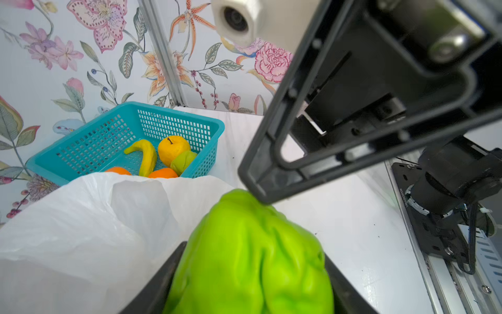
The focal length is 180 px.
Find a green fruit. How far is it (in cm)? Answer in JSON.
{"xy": [182, 161], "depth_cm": 39.3}
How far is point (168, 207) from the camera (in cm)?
19.0
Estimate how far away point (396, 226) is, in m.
0.33
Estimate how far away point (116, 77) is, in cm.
52.5
